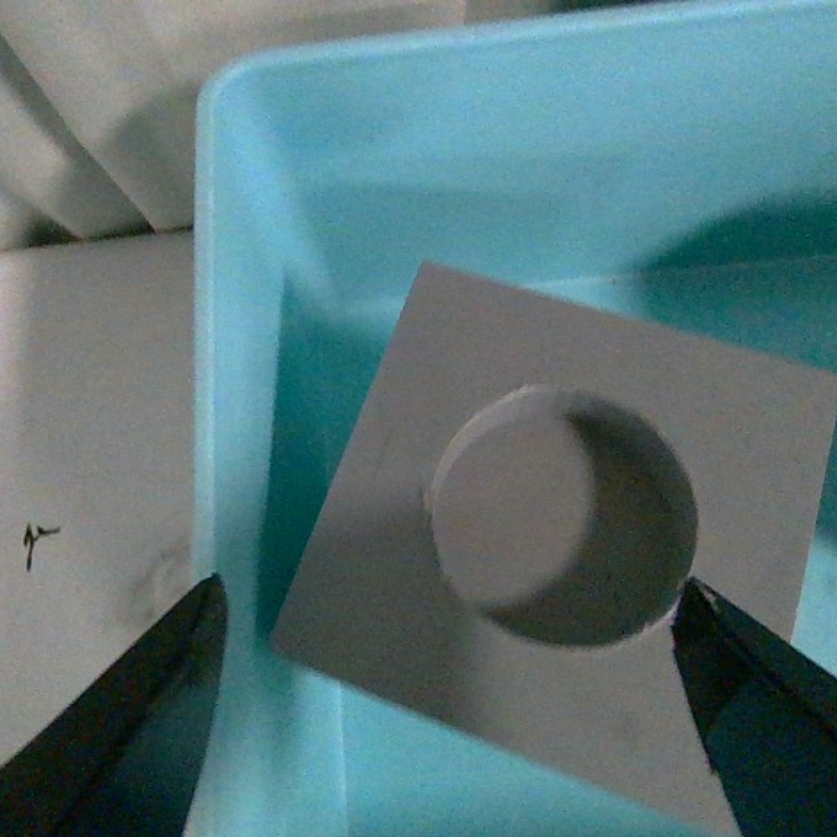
[request] For the gripper to line up with the blue box at (717, 169), what vertical move in the end effector's frame is needed?
[1] up: 3.7 centimetres [2] down: 3.7 centimetres
[reply] [1]
[request] Test item: indicate whether the blue box at (717, 169) is located left or right of the gripper.
[1] left [2] right
[reply] [2]
